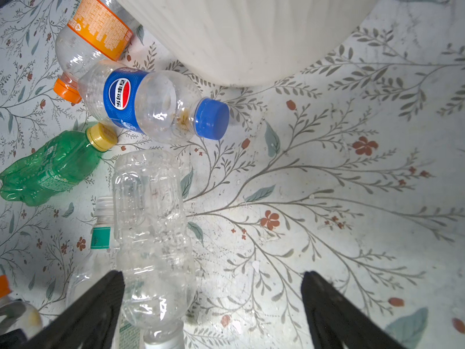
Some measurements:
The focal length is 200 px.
> Horizontally, relative to the green bottle at <47, 172>, is the blue-capped bottle at <156, 103> left or right in the picture?
right
> Compared with 10 centimetres, is the green bottle at <47, 172> narrower?
yes
> I need the image direction: is the green bottle at <47, 172> up or down from the blue-capped bottle at <156, 103> in this shot?
down
